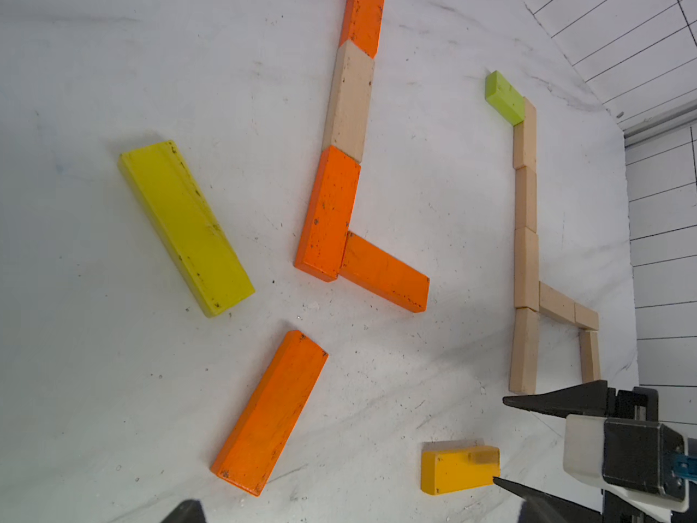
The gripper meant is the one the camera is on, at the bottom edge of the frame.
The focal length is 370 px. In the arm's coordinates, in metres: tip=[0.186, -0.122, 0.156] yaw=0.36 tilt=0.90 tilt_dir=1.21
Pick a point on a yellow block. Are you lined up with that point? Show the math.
Yellow block: pixel (185, 227)
Spot straight below the gripper: (191, 438)
Error right in the picture ≈ -0.015 m
Error up in the picture ≈ 0.105 m
Picture right, in the arm's axes = (cos(yaw), sin(yaw)) = (cos(0.36), sin(0.36)) = (0.936, 0.352)
Picture up, in the arm's axes = (-sin(yaw), cos(yaw)) = (-0.352, 0.936)
Move = error right × picture right + error up × picture up = -0.015 × (0.936, 0.352) + 0.105 × (-0.352, 0.936) = (-0.051, 0.093) m
Goal = tip + move = (0.186, -0.122) + (-0.051, 0.093) = (0.135, -0.029) m
Distance to move = √((-0.051)² + 0.093²) = 0.106 m
Lined up (within 0.02 m)? 0.106 ≥ 0.02, so no
